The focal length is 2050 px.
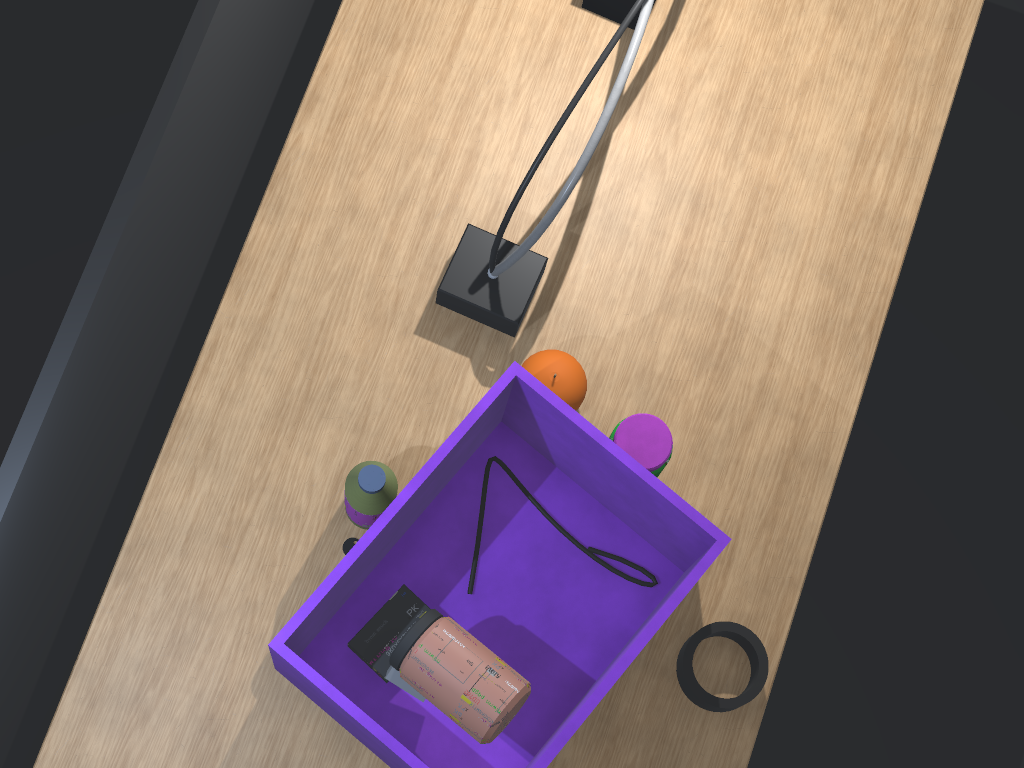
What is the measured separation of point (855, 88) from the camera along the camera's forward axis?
8.398ft

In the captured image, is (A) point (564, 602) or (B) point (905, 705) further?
(B) point (905, 705)

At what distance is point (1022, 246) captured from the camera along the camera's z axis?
133.50 inches

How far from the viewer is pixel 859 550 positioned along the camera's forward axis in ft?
10.636

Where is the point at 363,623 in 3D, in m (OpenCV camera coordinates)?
(-0.170, 0.273, 2.344)

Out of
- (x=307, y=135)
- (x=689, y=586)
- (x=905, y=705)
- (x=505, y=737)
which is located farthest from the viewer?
(x=905, y=705)

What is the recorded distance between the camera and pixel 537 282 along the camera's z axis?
2.405 m

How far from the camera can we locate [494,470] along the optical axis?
7.875ft

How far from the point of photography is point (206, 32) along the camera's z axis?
6.734 feet

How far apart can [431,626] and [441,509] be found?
211 mm

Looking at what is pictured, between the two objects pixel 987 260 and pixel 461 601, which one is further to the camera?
pixel 987 260

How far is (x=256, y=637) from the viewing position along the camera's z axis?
91.88 inches

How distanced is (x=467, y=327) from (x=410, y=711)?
18.04 inches

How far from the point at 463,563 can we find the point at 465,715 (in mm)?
237

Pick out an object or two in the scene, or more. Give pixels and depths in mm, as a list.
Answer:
- bottle (369, 492): 2235 mm
- jar (460, 676): 2182 mm

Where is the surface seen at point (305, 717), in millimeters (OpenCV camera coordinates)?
(-233, 376, 2316)

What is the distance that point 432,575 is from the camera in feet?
7.757

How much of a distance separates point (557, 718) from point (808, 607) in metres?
0.970
